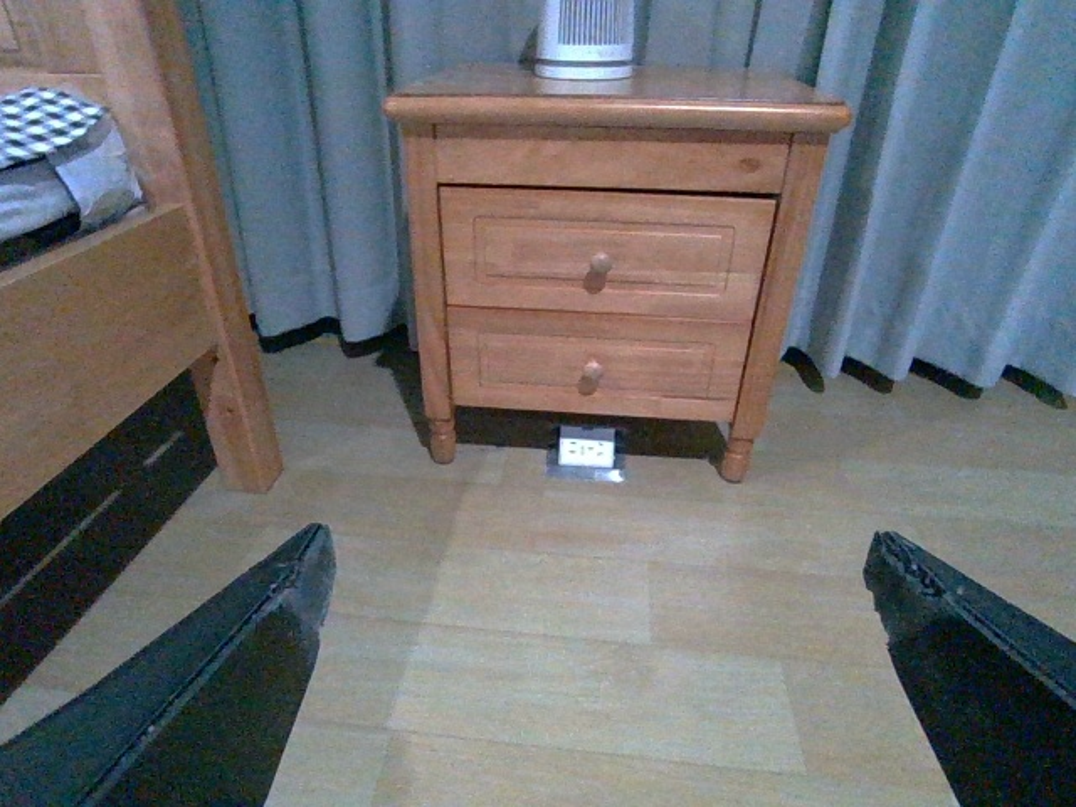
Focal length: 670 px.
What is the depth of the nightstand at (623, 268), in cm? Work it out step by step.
Physical span ≈ 44.2 cm
Edge pixels: (414, 255), (795, 280)
Span in the image = √((795 − 414)² + (280 − 255)²) = 382 px
Distance = focal length × physical span ÷ span in the image = 670 × 44.2 ÷ 382 = 77.5 cm
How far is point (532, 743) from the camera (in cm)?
61.1
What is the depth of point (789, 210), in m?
0.720
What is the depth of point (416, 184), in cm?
75.5
